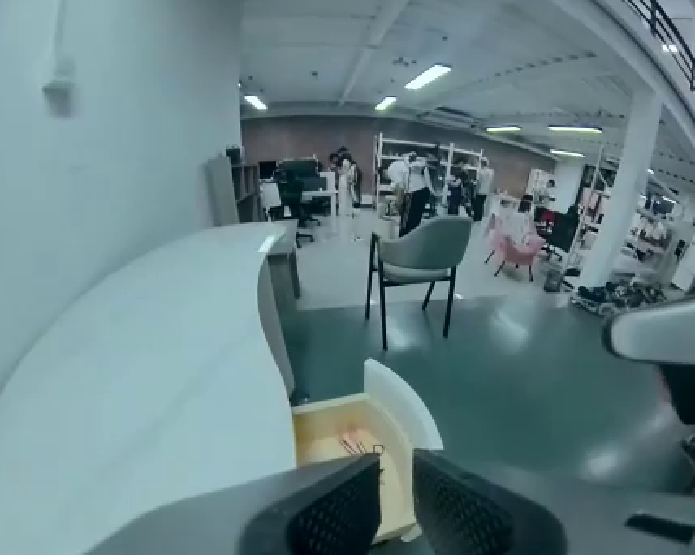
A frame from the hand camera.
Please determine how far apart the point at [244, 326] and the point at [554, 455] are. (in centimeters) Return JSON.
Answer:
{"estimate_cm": 136.5}
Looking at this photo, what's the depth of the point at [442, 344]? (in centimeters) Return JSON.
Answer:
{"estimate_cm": 144.1}
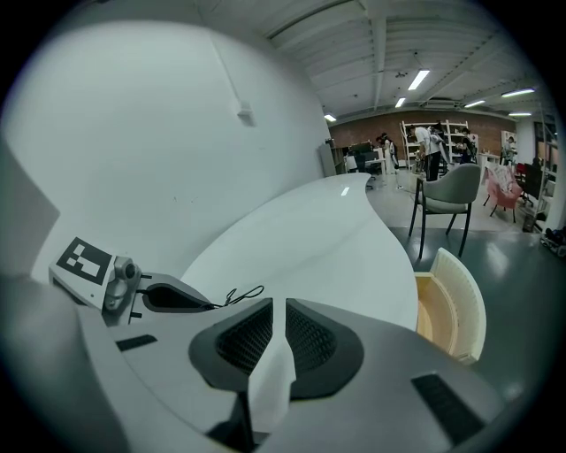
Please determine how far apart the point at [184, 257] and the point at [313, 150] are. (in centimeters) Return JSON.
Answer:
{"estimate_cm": 154.5}
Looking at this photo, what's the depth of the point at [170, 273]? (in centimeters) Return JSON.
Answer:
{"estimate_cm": 40.8}
